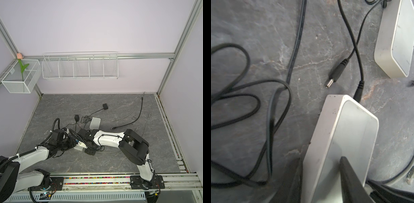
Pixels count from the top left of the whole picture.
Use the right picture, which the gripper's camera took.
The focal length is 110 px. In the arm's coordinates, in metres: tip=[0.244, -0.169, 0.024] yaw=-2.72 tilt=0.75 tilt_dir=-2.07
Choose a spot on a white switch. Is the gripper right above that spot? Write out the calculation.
White switch: at (344, 126)
Going straight down, the gripper lands at: (317, 166)
Offset right in the image: about 0.021 m
Offset up in the image: about 0.029 m
Image right, in the arm's axes = (cos(yaw), sin(yaw)) = (cos(-2.72), sin(-2.72)) = (-0.912, -0.409)
Image up, in the arm's axes = (-sin(yaw), cos(yaw)) = (0.409, -0.912)
Move = offset right * image right + offset up * image up = 0.021 * (-0.912, -0.409) + 0.029 * (0.409, -0.912) = (-0.007, -0.035) m
Goal = tip + move = (0.244, -0.169) + (-0.007, -0.035) = (0.237, -0.204) m
Distance to move = sqrt((-0.007)^2 + (-0.035)^2) = 0.036 m
Lined up (within 0.02 m)? 0.036 >= 0.02, so no
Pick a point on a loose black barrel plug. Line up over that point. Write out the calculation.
Loose black barrel plug: at (336, 72)
Going straight down, the gripper lands at: (317, 166)
Offset right in the image: about 0.027 m
Offset up in the image: about 0.075 m
Image right, in the arm's axes = (cos(yaw), sin(yaw)) = (cos(-2.72), sin(-2.72)) = (-0.912, -0.409)
Image up, in the arm's axes = (-sin(yaw), cos(yaw)) = (0.409, -0.912)
Move = offset right * image right + offset up * image up = 0.027 * (-0.912, -0.409) + 0.075 * (0.409, -0.912) = (0.006, -0.079) m
Goal = tip + move = (0.244, -0.169) + (0.006, -0.079) = (0.250, -0.248) m
Distance to move = sqrt(0.006^2 + (-0.079)^2) = 0.079 m
Lined up to begin with (within 0.02 m)? 0.079 >= 0.02, so no
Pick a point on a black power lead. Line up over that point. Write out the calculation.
Black power lead: at (358, 91)
Going straight down, the gripper lands at: (317, 166)
Offset right in the image: about 0.057 m
Offset up in the image: about 0.058 m
Image right, in the arm's axes = (cos(yaw), sin(yaw)) = (cos(-2.72), sin(-2.72)) = (-0.912, -0.409)
Image up, in the arm's axes = (-sin(yaw), cos(yaw)) = (0.409, -0.912)
Move = offset right * image right + offset up * image up = 0.057 * (-0.912, -0.409) + 0.058 * (0.409, -0.912) = (-0.028, -0.076) m
Goal = tip + move = (0.244, -0.169) + (-0.028, -0.076) = (0.216, -0.245) m
Distance to move = sqrt((-0.028)^2 + (-0.076)^2) = 0.081 m
Lined up to begin with (within 0.02 m)? 0.081 >= 0.02, so no
